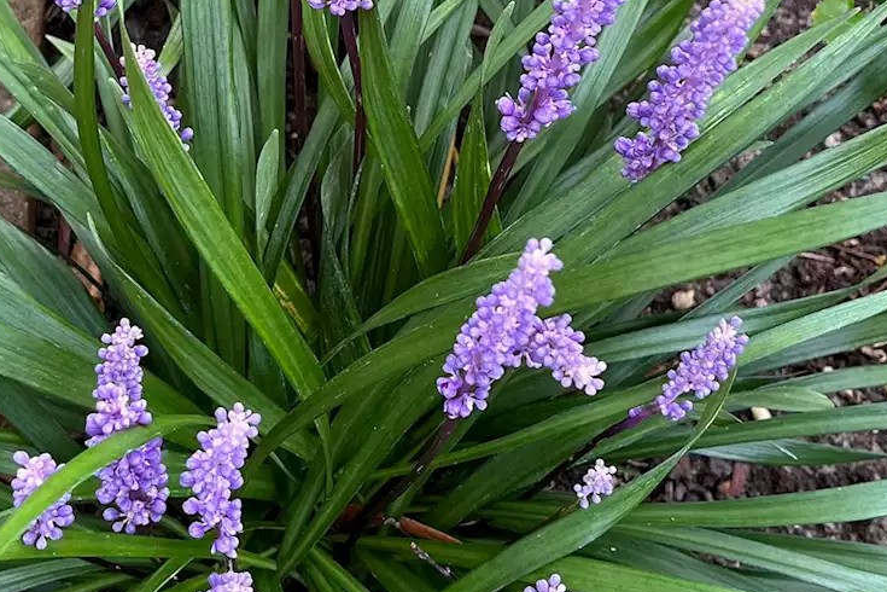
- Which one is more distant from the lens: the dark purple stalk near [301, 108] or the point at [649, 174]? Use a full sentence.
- Of the dark purple stalk near [301, 108] and the point at [649, 174], the camera is farther from the dark purple stalk near [301, 108].
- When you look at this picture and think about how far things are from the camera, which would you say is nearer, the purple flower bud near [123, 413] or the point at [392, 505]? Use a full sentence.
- Out of the purple flower bud near [123, 413] and the point at [392, 505], closest to the camera is the purple flower bud near [123, 413].
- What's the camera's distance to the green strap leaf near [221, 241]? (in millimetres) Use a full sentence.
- Looking through the camera, the green strap leaf near [221, 241] is about 639 mm away.
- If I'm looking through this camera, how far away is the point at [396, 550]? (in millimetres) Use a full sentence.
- The distance between the lens and the point at [396, 550] is 781 mm.
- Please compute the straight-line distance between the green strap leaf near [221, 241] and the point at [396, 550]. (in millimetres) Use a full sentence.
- The 3D distance between the green strap leaf near [221, 241] and the point at [396, 550] comes to 232 mm.
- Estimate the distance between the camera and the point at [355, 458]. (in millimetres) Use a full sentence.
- From where the picture was taken, the point at [355, 458] is about 707 mm away.
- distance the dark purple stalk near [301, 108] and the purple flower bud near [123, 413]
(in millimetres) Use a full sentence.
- The vector from the dark purple stalk near [301, 108] to the purple flower bud near [123, 413] has a length of 329 mm.
